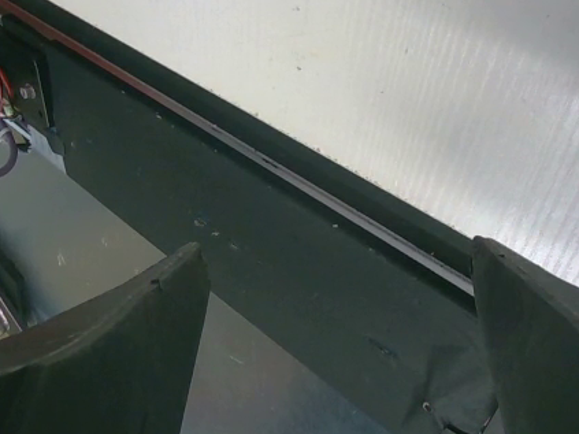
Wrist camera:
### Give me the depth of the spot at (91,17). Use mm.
approximately 370 millimeters

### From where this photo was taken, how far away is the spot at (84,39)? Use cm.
approximately 39.5 centimeters

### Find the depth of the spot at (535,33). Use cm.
approximately 17.8 centimeters

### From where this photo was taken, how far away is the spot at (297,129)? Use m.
approximately 0.283 meters

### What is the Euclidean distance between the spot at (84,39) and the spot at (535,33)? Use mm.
approximately 326 millimeters

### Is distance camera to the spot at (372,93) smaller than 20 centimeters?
no

